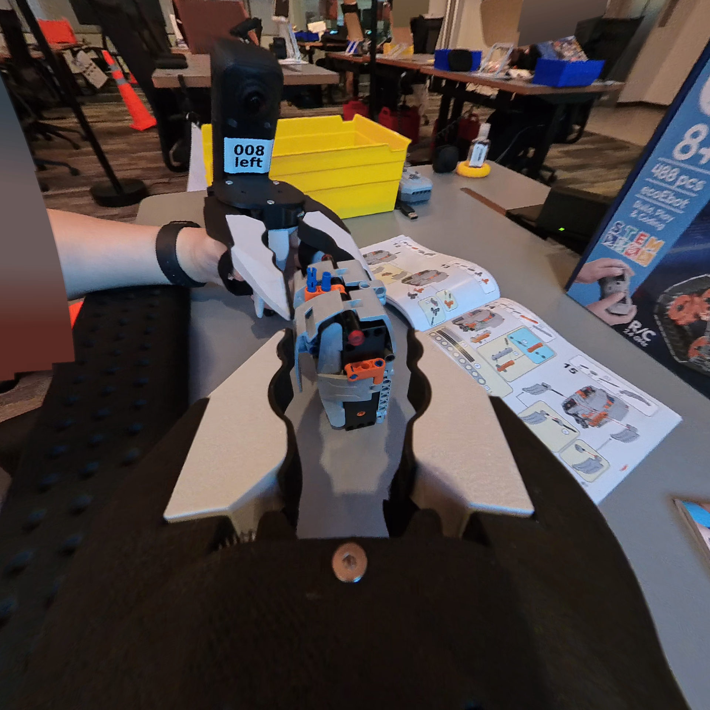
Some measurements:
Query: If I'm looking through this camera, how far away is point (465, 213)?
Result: 0.510m
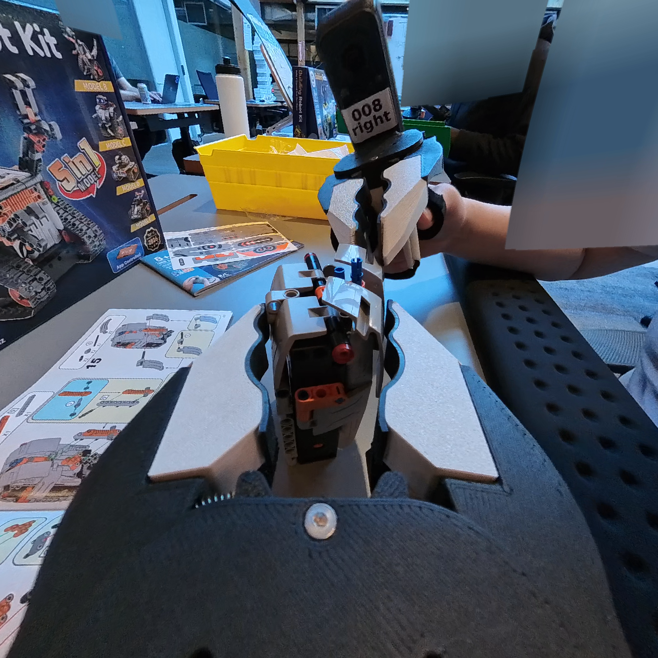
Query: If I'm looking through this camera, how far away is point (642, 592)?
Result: 0.122m
